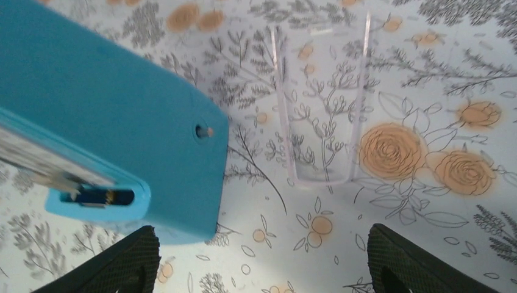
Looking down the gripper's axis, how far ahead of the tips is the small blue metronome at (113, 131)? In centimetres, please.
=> 4.0 cm.
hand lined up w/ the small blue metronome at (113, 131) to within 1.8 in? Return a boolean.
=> false
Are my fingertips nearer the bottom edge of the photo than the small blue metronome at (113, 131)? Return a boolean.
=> True.
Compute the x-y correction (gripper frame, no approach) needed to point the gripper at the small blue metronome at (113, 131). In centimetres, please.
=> 7.1 cm left and 2.7 cm up.
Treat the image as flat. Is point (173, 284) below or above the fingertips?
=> Below.
